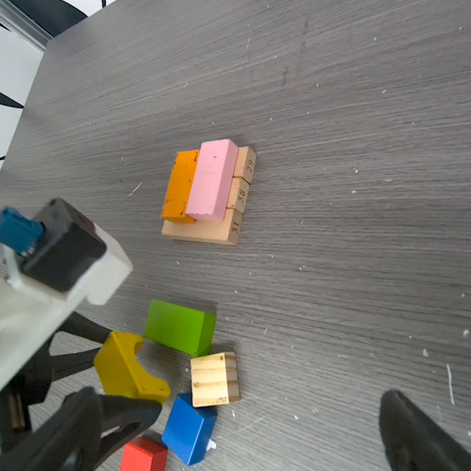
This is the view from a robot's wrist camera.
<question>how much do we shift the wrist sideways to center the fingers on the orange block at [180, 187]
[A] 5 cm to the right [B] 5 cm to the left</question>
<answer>[B]</answer>
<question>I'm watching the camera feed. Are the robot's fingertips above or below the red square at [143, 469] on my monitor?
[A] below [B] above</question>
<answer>[B]</answer>
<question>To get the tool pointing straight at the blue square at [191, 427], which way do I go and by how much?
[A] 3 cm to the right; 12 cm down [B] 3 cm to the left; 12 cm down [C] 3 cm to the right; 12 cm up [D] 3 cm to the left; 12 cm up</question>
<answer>[B]</answer>
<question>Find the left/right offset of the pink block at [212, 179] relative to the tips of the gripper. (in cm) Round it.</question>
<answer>2 cm to the left</answer>
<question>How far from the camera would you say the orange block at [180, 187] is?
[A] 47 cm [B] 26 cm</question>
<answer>[B]</answer>
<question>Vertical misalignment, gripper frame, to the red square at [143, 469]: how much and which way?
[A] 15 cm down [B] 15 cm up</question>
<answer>[A]</answer>
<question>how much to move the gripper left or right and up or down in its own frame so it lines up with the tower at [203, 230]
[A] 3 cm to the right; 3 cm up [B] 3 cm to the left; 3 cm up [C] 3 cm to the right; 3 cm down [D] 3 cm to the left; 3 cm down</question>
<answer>[D]</answer>
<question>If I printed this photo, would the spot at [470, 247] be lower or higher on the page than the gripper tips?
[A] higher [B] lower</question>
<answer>[A]</answer>
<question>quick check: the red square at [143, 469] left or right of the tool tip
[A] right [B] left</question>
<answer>[B]</answer>
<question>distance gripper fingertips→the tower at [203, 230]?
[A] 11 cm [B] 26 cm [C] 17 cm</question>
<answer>[C]</answer>
